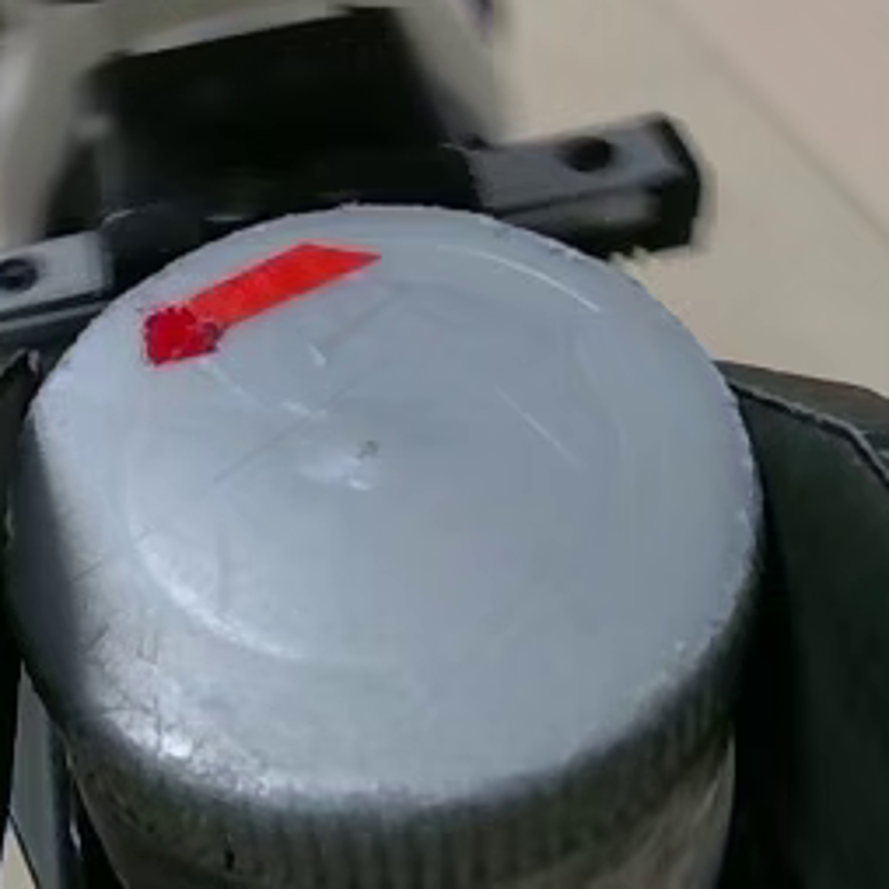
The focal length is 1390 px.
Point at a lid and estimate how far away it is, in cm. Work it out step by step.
Position in the image: (383, 533)
Edges: (15, 554), (754, 554)
Size in the image = 754 - 15 = 739 px
True size ~ 4.3 cm
Depth = focal length * true size / size in the image = 1390 * 4.3 / 739 = 8.1 cm
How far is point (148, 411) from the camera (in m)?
0.090
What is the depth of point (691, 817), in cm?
7.8
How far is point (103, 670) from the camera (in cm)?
7.8
